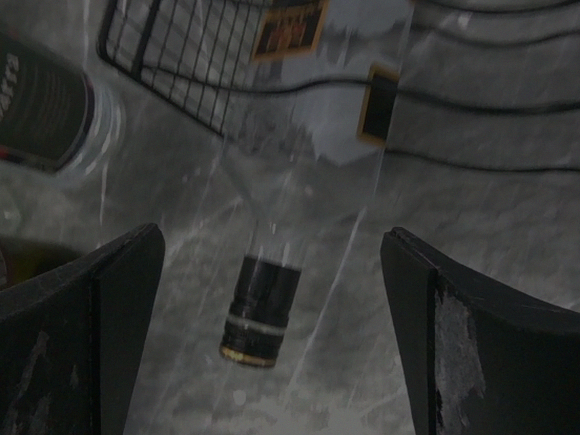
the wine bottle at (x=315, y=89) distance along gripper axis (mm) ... 91
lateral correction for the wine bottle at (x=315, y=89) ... right
